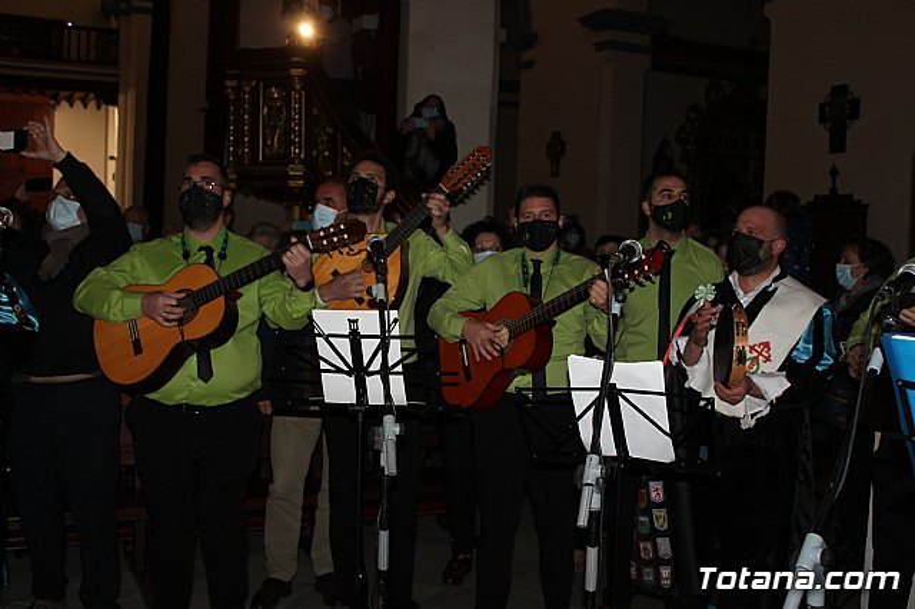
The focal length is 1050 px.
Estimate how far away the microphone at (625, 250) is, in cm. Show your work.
Opposite edges: (610, 256), (643, 256)
True span parallel to the image plane ≈ 11.1 cm
Span in pixels = 643 - 610 = 33 px
Depth = focal length × true span / span in pixels = 1050 × 11.1 / 33 = 353.2 cm
